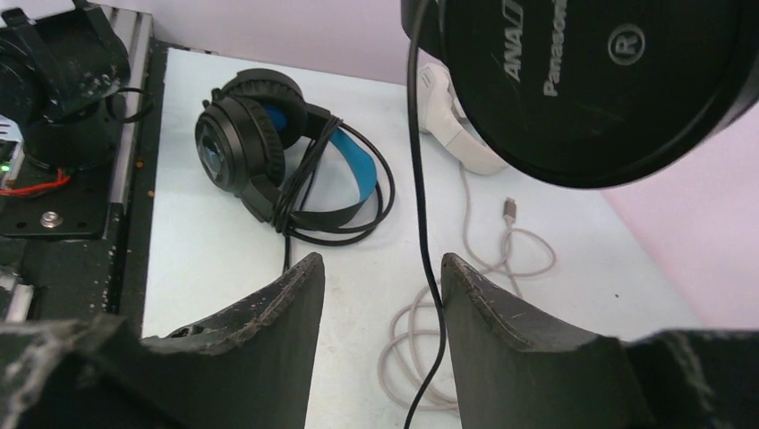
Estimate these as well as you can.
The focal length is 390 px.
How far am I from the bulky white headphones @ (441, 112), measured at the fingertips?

44.2 cm

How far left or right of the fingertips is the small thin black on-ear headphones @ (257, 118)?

11.7 cm to the left

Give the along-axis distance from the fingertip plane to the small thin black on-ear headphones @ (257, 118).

21.9 cm

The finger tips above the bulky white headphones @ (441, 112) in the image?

no

